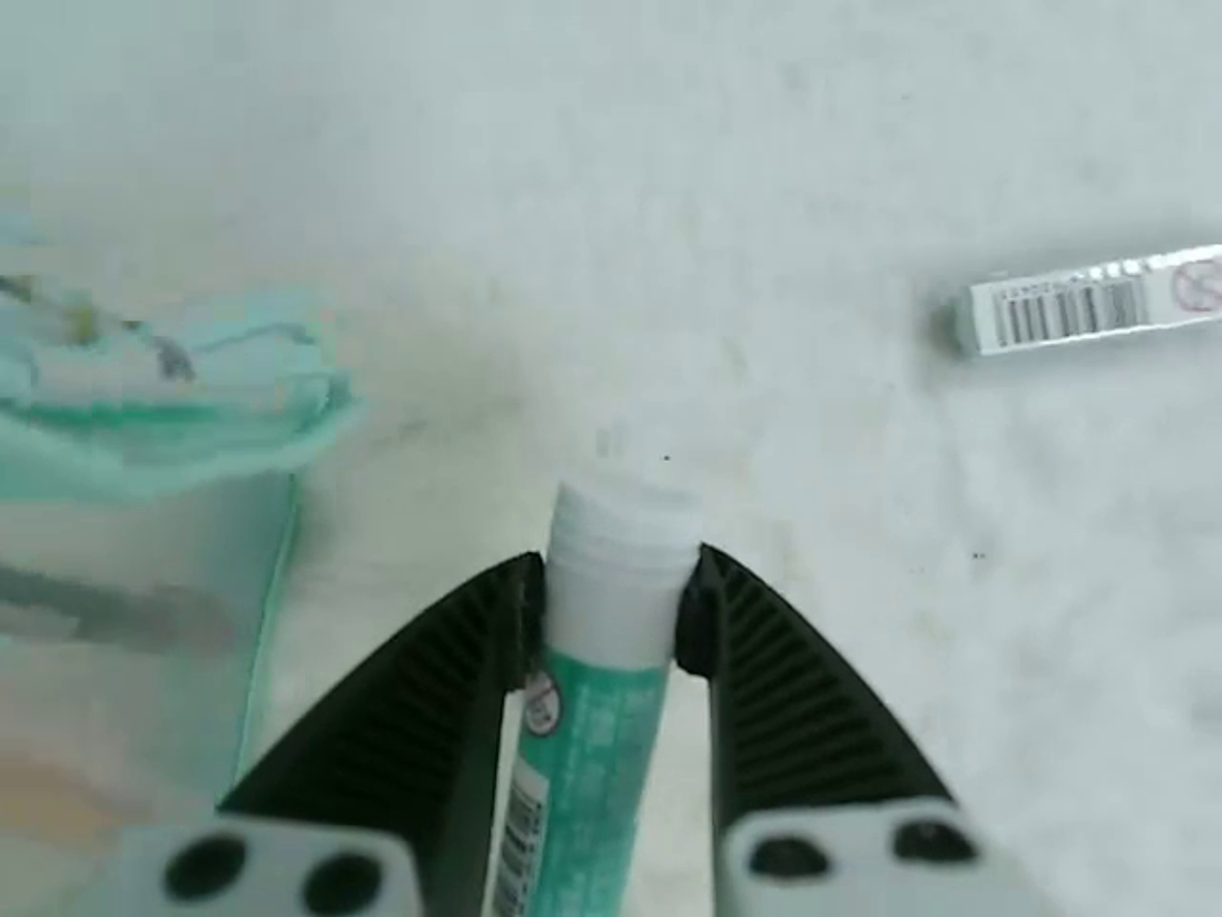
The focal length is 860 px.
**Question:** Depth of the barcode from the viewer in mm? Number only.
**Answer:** 193

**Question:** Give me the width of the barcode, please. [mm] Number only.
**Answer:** 11

